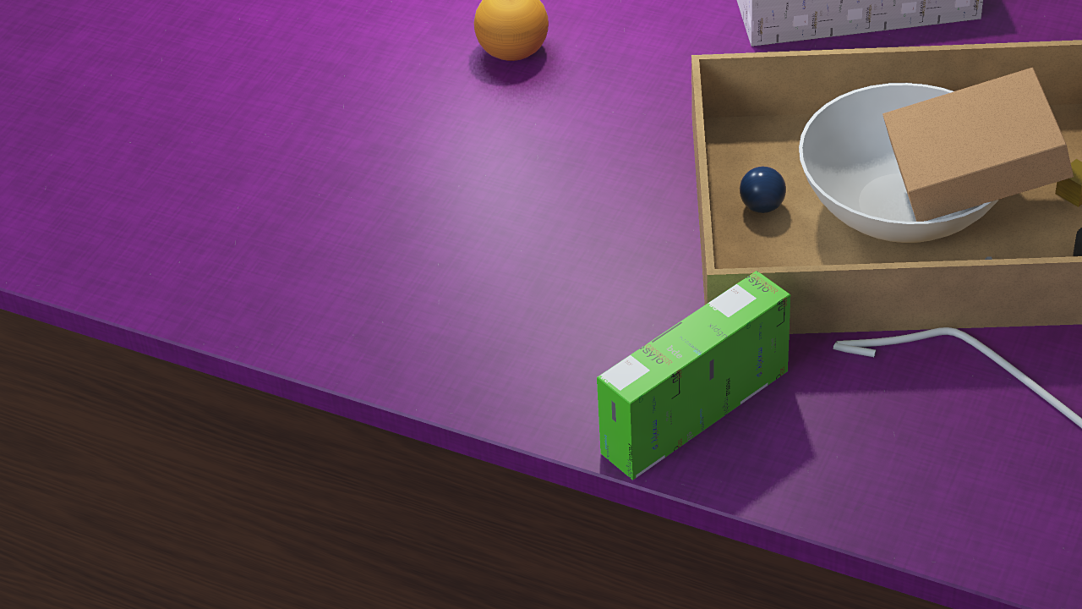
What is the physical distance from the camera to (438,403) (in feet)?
6.01

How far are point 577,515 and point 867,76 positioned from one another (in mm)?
836

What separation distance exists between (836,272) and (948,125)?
195 millimetres

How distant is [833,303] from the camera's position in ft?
6.04

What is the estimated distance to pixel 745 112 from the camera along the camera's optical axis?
81.60 inches

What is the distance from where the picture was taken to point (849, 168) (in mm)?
1994

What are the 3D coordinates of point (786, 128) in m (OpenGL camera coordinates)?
(0.236, 0.169, -2.060)

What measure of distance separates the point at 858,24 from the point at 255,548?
1.03m

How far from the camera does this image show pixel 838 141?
1.99 m

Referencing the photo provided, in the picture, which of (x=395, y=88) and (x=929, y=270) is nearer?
(x=929, y=270)

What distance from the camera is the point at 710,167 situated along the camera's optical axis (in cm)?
202.6

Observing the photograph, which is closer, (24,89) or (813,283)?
(813,283)

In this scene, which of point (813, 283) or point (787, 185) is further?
point (787, 185)

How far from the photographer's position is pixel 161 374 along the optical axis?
2885mm

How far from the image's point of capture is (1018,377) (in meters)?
1.81

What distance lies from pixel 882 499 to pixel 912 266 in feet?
0.69

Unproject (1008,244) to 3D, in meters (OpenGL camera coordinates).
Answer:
(0.421, 0.054, -1.929)

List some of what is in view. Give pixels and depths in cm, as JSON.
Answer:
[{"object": "box", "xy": [977, 145], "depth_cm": 187.4}]
